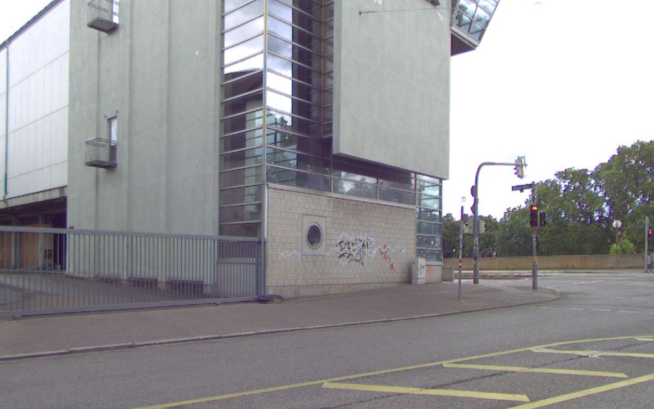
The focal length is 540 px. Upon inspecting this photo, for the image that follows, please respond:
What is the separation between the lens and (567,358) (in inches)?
300

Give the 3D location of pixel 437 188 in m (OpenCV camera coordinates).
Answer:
(5.62, -0.74, 28.55)

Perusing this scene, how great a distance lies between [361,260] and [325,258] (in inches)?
87.9

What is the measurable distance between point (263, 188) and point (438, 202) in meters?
11.9

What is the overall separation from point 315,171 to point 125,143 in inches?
356

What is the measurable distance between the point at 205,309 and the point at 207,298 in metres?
2.14

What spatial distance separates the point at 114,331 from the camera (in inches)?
377

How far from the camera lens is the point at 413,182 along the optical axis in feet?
82.2

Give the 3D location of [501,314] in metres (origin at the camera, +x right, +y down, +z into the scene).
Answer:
(4.06, 2.49, 12.91)

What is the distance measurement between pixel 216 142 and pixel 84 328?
10.6 meters

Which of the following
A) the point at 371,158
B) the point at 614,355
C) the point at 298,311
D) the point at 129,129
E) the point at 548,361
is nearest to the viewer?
the point at 548,361

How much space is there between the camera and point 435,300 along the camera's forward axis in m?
16.5

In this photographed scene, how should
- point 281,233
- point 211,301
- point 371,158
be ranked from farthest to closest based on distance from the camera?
point 371,158 > point 281,233 > point 211,301

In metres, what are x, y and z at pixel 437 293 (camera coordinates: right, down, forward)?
(3.64, 2.87, 18.11)

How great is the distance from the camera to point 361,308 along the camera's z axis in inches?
563

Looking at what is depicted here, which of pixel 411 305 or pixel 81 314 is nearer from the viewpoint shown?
pixel 81 314

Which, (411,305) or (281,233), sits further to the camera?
(281,233)

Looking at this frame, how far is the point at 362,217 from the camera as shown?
21.8 meters

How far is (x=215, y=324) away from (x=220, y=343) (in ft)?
7.33

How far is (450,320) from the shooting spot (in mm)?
11881

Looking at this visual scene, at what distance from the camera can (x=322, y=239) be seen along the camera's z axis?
1991 cm

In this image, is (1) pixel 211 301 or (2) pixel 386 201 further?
(2) pixel 386 201

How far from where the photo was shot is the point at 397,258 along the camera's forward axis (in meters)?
23.8
